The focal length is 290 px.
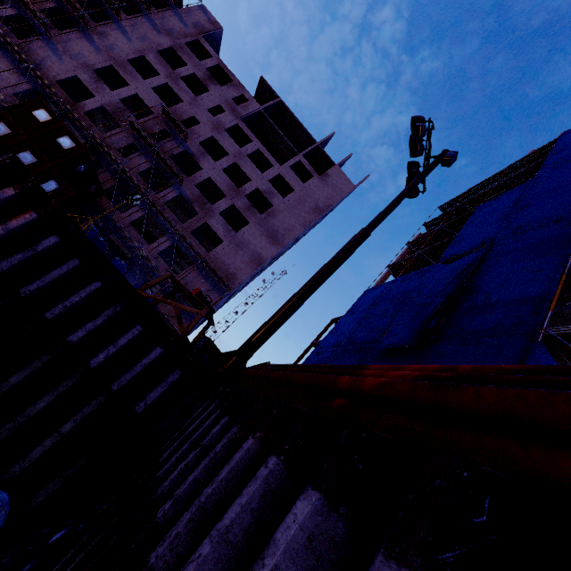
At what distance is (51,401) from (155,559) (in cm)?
360

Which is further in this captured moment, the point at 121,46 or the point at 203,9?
the point at 203,9

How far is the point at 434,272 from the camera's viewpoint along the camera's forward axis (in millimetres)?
18062

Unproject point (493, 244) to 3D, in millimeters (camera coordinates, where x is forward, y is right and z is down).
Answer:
(15977, 11658, -2322)

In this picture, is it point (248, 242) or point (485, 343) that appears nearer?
point (485, 343)

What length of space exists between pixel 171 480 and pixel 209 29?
50931mm

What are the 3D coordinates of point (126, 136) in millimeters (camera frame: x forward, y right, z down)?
(30094, -16787, -15658)

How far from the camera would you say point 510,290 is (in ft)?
38.2

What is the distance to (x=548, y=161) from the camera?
20.3 metres

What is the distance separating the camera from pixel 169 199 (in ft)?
98.8

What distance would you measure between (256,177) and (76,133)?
19.6m

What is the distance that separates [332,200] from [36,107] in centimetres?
3002

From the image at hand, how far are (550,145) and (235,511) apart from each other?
34522 mm

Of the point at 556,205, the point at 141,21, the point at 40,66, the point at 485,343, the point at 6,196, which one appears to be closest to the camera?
the point at 6,196

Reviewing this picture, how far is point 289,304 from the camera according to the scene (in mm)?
6750

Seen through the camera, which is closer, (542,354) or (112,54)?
(542,354)

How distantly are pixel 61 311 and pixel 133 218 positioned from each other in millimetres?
27409

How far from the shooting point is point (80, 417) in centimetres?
424

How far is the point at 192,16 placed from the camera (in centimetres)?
3734

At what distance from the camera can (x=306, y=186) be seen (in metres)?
37.3

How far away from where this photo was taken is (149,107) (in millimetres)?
31906

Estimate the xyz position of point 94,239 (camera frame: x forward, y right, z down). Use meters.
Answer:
(22.98, -15.41, -3.70)

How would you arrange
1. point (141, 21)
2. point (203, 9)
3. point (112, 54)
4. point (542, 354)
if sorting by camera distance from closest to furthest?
1. point (542, 354)
2. point (112, 54)
3. point (141, 21)
4. point (203, 9)
